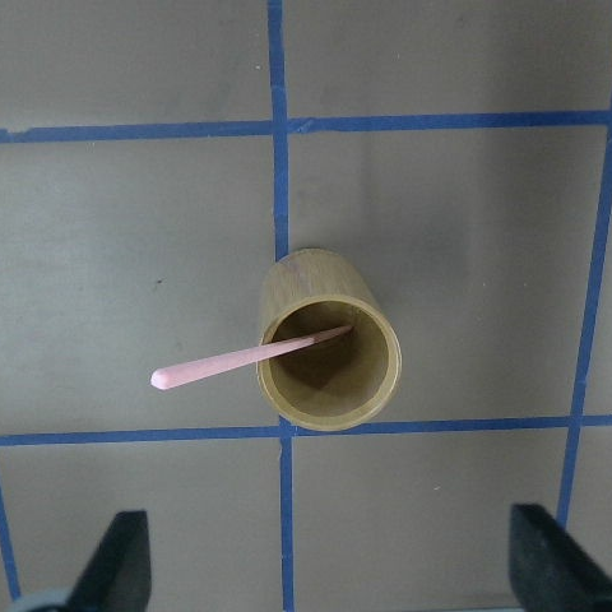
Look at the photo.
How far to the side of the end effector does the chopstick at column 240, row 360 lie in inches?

I'd say 1.3 in to the left.

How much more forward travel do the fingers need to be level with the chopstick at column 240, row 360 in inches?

About 5.1 in, forward only.

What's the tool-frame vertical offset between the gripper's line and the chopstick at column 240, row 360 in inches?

Jog 0.7 in up.

